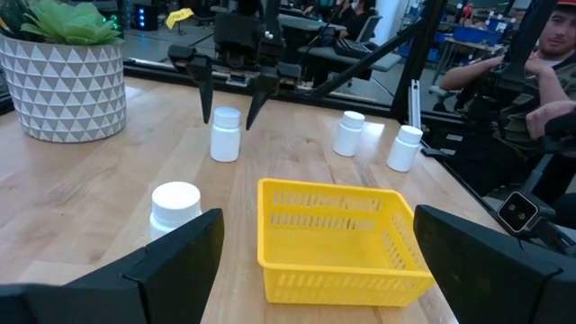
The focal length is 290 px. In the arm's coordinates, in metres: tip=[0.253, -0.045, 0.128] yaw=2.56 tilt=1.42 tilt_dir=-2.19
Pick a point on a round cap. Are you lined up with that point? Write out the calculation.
Round cap: pixel (224, 114)
Where the gripper would land if lowered vertically: below the picture
Gap right in the picture ≈ -0.084 m
Gap up in the picture ≈ 0.283 m
Picture right, in the arm's axes = (cos(yaw), sin(yaw)) = (cos(2.56), sin(2.56)) = (-0.836, 0.549)
Picture up, in the arm's axes = (-sin(yaw), cos(yaw)) = (-0.549, -0.836)
Move = gap right × picture right + gap up × picture up = -0.084 × (-0.836, 0.549) + 0.283 × (-0.549, -0.836) = (-0.085, -0.283) m
Target = tip + move = (0.253, -0.045) + (-0.085, -0.283) = (0.168, -0.328) m
Distance to move = √((-0.085)² + (-0.283)²) = 0.295 m
Lined up (within 0.02 m)? 0.295 ≥ 0.02, so no
